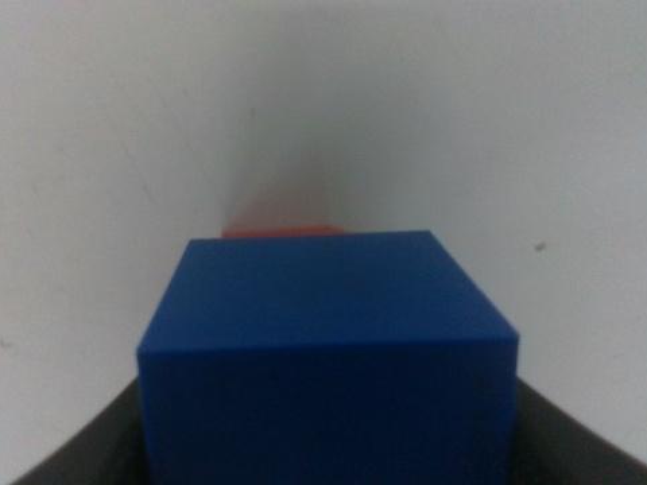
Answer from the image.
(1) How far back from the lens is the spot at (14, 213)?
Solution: Somewhere near 9.6 inches.
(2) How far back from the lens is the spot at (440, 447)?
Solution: Somewhere near 3.9 inches.
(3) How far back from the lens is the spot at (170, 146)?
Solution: Somewhere near 9.9 inches.
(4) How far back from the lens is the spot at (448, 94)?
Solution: Somewhere near 10.7 inches.
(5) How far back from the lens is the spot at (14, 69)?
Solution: Somewhere near 9.4 inches.
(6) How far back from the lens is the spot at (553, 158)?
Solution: Somewhere near 11.1 inches.
